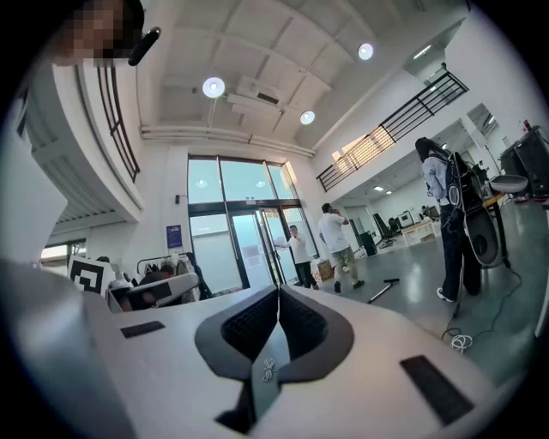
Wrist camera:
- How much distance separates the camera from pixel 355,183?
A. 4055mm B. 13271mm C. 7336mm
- A. 4055mm
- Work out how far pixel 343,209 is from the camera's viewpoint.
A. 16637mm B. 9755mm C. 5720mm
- C. 5720mm
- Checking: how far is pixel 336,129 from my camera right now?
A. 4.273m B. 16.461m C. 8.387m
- A. 4.273m
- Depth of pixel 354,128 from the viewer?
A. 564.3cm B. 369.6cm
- B. 369.6cm
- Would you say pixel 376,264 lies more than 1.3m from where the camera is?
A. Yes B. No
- A. Yes
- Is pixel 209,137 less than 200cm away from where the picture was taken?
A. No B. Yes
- A. No
